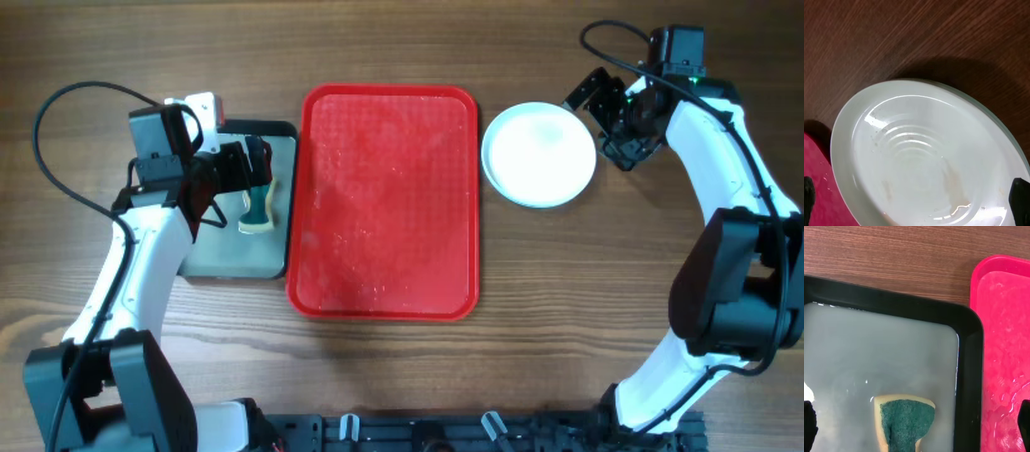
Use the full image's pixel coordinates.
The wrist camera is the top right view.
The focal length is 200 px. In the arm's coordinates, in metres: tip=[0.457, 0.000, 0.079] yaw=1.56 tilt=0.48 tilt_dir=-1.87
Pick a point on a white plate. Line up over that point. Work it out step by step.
White plate: pixel (926, 156)
Where the gripper would land: (956, 130)
Error right in the picture: about -0.026 m
Error up in the picture: about -0.032 m
Picture right, in the arm's axes = (cos(yaw), sin(yaw)) = (cos(1.56), sin(1.56)) = (0.011, 1.000)
Picture up, in the arm's axes = (-sin(yaw), cos(yaw)) = (-1.000, 0.011)
Move = error right * picture right + error up * picture up = -0.026 * (0.011, 1.000) + (-0.032) * (-1.000, 0.011) = (0.032, -0.026) m
New position = tip + move = (0.457, 0.000) + (0.032, -0.026) = (0.489, -0.026) m
Distance to move = sqrt(0.032^2 + (-0.026)^2) = 0.041 m
Lined up to begin with (within 0.02 m)? 0.041 >= 0.02, so no
